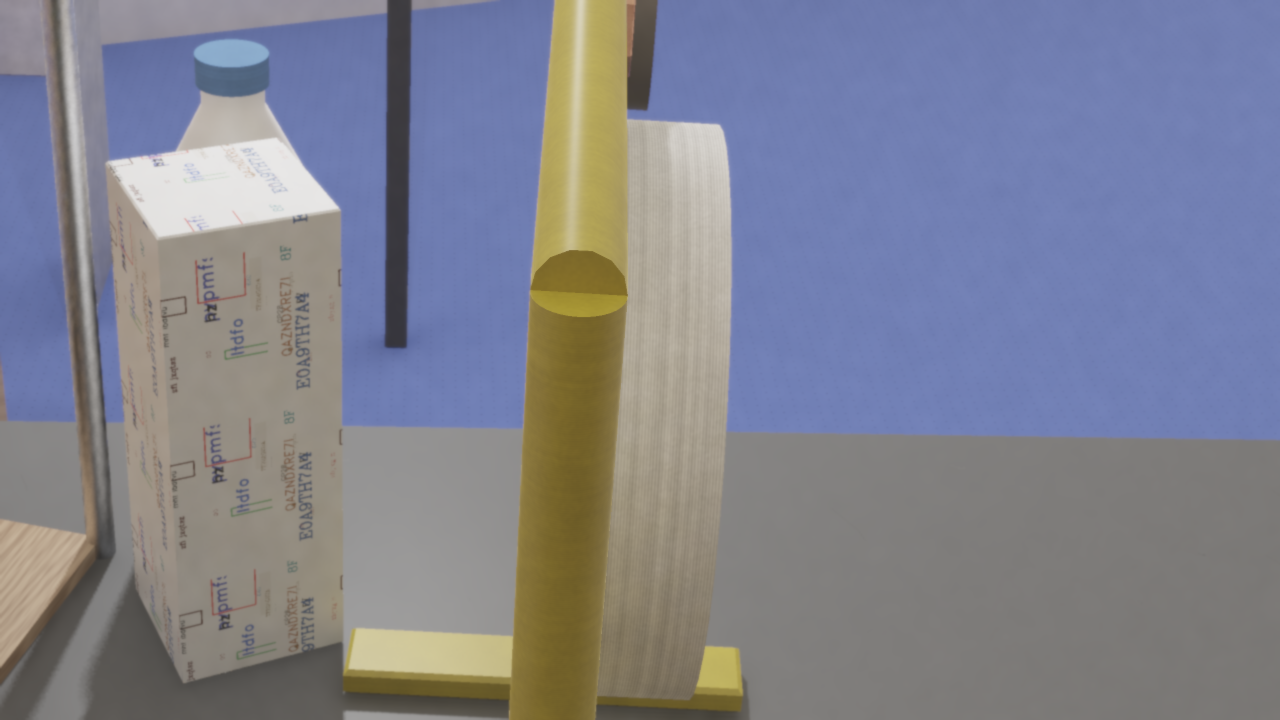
How far away does the box located at (x=231, y=400) sit from the point where this was shot? Round it.
Answer: approximately 0.73 m
distance camera the spot at pixel (x=161, y=156)
Round it.
Answer: approximately 0.74 m
How far into the scene is the spot at pixel (x=297, y=379), counting from the camera? Round it.
Answer: approximately 0.74 m
Please determine how far apart the spot at pixel (x=161, y=156) and the box located at (x=231, y=400) are. Round it.
Answer: approximately 0.10 m
